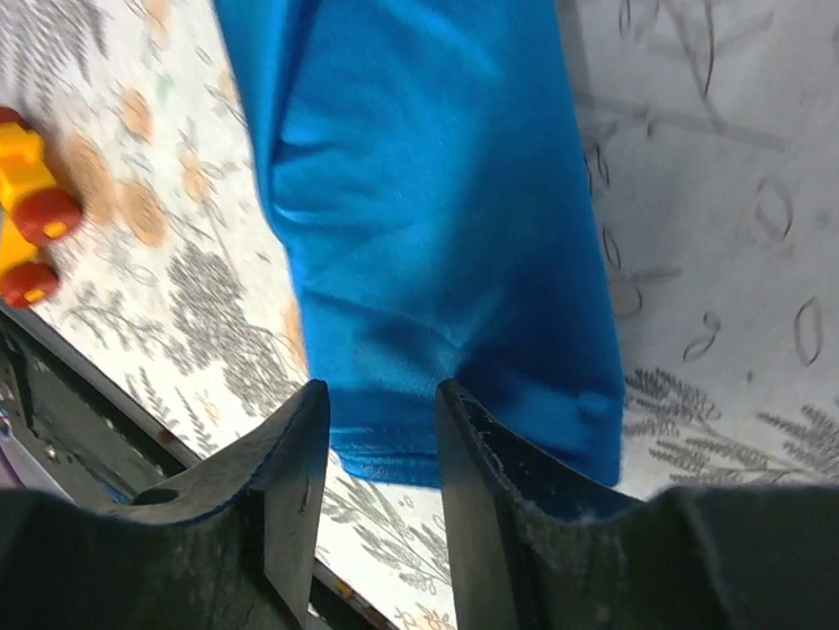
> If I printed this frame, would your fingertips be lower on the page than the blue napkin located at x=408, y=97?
Yes.
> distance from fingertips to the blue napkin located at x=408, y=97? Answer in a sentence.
Measured at the fingertips, my distance to the blue napkin is 7.3 cm.
